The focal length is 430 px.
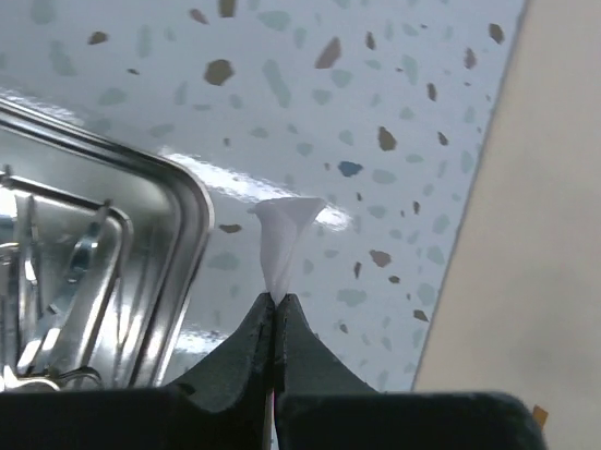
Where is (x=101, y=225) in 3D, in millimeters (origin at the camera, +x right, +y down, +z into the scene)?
(-110, 0, 235)

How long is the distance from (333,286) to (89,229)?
0.529ft

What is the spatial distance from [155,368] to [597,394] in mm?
473

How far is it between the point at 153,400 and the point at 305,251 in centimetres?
26.0

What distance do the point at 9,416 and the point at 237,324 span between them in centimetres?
24.8

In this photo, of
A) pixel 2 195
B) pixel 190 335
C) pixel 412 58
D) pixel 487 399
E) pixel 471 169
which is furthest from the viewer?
pixel 471 169

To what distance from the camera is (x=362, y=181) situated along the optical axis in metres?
0.308

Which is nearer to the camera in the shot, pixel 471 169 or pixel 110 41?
pixel 110 41

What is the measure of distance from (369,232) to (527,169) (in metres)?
0.178

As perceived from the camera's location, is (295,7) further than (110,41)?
Yes

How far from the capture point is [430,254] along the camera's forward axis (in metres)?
0.341

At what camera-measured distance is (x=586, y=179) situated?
41.9 centimetres

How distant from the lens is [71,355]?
0.231 m

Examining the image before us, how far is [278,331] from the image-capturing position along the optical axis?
108 millimetres

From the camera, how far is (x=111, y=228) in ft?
0.779

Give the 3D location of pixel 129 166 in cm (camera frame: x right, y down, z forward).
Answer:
(-9.6, -3.3, 23.8)

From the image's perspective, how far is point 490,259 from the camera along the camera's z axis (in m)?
0.369

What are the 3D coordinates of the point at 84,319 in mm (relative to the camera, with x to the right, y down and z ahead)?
(-120, 53, 234)

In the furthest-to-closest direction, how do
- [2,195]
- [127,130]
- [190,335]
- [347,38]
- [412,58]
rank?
[412,58], [347,38], [190,335], [127,130], [2,195]

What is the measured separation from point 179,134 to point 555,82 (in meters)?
0.346

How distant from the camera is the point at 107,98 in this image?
23.3cm

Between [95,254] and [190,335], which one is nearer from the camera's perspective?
[95,254]

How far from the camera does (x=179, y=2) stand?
0.245 metres
